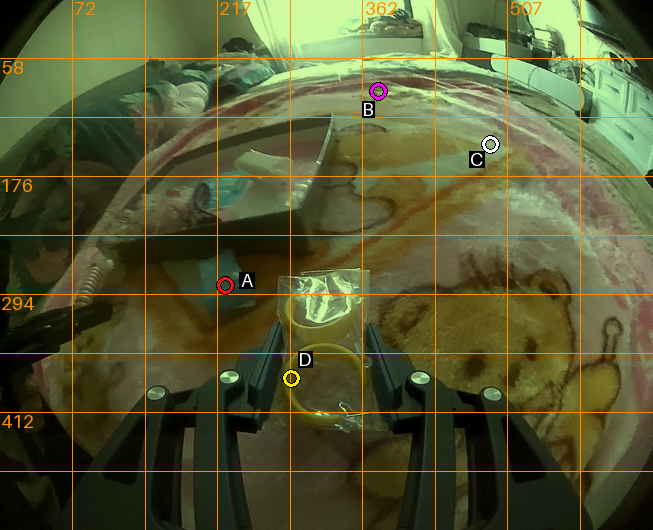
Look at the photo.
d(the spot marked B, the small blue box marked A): 566 mm.
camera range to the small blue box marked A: 147 mm.
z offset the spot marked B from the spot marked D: 373 mm.
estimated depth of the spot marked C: 245 mm.
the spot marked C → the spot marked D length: 346 mm.
